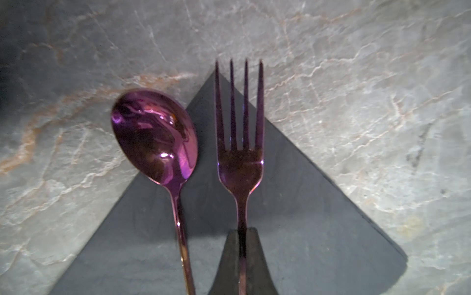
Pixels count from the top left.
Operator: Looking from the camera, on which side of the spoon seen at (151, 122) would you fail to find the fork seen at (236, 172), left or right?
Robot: Left
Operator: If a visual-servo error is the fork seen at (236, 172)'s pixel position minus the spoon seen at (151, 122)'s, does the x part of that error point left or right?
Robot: Right
